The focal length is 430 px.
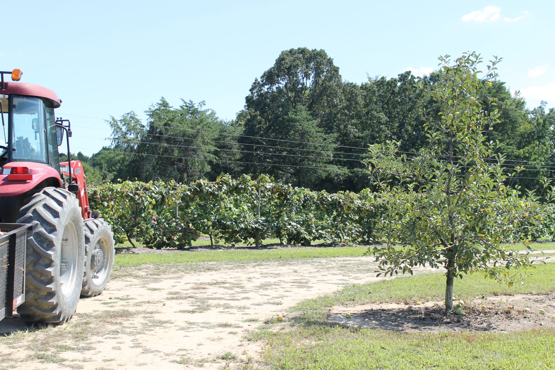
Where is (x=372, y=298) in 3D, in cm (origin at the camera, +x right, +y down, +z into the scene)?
(164, 197, 744)

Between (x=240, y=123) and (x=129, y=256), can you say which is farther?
(x=240, y=123)

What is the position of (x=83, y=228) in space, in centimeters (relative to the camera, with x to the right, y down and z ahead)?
(-279, 63, 616)

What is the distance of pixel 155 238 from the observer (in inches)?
585

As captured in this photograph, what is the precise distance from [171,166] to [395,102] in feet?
96.5

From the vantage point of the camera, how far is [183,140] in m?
51.4

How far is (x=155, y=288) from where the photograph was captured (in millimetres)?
8078

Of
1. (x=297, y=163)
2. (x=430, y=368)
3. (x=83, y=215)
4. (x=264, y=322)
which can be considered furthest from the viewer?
(x=297, y=163)

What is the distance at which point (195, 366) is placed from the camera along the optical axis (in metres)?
4.22

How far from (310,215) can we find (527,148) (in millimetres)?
51293

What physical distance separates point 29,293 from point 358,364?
3.73m

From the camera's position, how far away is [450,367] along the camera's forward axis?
4004mm

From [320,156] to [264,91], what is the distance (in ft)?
35.9

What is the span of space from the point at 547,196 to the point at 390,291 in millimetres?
3414

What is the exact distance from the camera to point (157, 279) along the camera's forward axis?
912 centimetres

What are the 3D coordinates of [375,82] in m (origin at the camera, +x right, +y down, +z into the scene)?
(13.18, -13.84, 57.69)

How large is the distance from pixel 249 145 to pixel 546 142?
41.3m

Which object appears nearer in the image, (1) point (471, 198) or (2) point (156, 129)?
(1) point (471, 198)

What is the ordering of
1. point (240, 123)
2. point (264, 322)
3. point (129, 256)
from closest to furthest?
point (264, 322) < point (129, 256) < point (240, 123)

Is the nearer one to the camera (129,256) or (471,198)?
(471,198)

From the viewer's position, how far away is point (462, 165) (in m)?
6.13

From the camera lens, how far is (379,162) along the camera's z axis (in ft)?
20.9

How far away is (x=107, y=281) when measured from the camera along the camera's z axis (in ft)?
25.2
